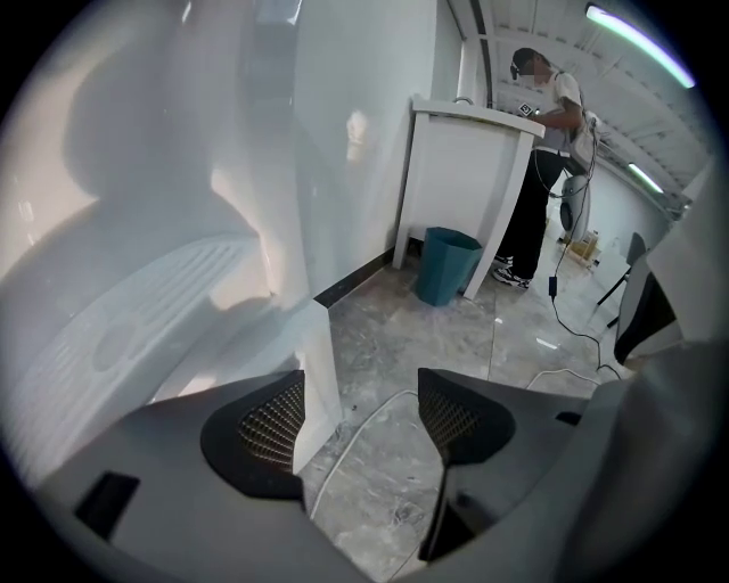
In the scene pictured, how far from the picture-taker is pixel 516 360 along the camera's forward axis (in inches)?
19.90

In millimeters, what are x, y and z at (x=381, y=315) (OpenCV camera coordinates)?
(68, 103, 659)

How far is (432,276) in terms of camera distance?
645mm

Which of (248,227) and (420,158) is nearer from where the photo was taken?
(248,227)

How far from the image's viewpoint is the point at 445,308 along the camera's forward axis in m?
0.718

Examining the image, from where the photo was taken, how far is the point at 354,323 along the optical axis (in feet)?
2.032

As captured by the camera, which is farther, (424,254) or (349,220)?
(424,254)

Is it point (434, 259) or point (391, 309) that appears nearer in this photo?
point (434, 259)

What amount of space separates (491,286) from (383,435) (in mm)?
967

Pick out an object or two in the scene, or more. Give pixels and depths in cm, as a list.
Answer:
- teal bin [448,263]: 57.6 cm
- white counter [463,171]: 54.5 cm

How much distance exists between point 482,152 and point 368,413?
94.3 centimetres

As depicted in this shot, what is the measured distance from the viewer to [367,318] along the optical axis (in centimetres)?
64.5

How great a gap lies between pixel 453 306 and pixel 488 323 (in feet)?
0.560

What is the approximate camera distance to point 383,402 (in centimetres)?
40.8

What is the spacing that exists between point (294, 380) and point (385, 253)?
84.9 centimetres

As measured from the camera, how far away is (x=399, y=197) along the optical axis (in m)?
0.745

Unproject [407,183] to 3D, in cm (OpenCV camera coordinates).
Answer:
(19.6, -47.2, 68.6)

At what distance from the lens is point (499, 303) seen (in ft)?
2.514
